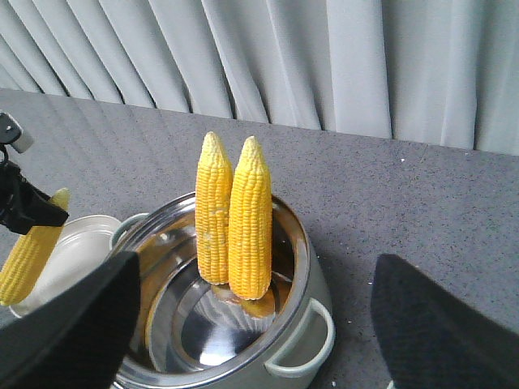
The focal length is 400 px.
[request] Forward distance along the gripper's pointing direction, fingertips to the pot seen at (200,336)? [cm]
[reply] roughly 27.2 centimetres
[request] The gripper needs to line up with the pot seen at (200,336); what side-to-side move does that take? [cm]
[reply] 6.5 centimetres left
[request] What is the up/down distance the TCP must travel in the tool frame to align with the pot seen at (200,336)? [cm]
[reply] 26.5 centimetres down
